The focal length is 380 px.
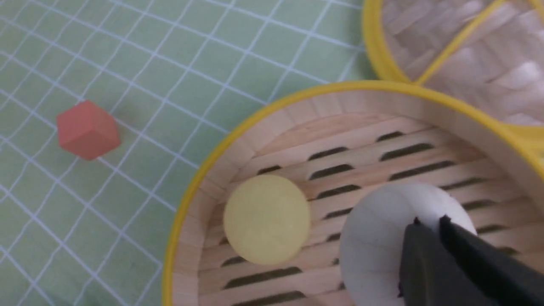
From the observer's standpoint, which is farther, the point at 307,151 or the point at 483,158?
the point at 307,151

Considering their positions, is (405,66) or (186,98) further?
(186,98)

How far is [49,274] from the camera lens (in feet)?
1.122

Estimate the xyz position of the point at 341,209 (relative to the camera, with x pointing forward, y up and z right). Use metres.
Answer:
(0.258, -0.033, 0.041)

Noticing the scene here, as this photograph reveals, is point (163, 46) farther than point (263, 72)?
Yes

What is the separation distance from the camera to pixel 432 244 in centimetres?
8.4

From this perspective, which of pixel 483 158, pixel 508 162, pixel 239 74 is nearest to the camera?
pixel 508 162

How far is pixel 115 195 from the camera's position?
35.4cm

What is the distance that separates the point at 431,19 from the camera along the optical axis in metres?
0.293

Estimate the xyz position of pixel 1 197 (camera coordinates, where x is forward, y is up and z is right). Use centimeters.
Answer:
(39.9, -3.9, -28.9)

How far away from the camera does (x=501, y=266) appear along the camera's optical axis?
0.077 metres

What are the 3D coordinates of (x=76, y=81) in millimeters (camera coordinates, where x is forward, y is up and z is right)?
(431, 87, -226)

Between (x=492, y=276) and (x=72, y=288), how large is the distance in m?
0.343

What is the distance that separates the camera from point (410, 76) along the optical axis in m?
0.285

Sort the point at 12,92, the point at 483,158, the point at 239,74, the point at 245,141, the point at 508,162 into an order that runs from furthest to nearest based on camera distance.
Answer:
the point at 12,92 > the point at 239,74 > the point at 245,141 > the point at 483,158 > the point at 508,162

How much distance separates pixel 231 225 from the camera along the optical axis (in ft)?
0.807

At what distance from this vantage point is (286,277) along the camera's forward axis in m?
0.250

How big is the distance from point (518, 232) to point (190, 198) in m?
0.199

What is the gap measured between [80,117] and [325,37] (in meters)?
0.235

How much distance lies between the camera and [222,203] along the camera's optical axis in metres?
0.283

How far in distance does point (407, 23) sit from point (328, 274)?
0.201 metres

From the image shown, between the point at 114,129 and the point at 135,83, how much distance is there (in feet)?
0.181

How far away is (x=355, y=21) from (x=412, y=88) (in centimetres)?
13.7
